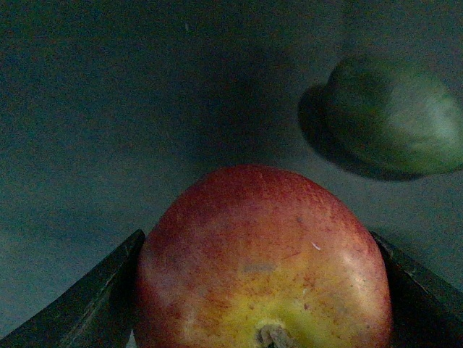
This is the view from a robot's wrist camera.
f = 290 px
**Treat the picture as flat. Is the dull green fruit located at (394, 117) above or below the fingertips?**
Above

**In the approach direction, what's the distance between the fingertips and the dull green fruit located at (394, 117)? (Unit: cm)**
8 centimetres

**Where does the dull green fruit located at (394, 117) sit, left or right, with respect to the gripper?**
Right

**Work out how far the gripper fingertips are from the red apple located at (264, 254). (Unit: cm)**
4 centimetres

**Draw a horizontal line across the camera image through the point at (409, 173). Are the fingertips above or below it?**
Below

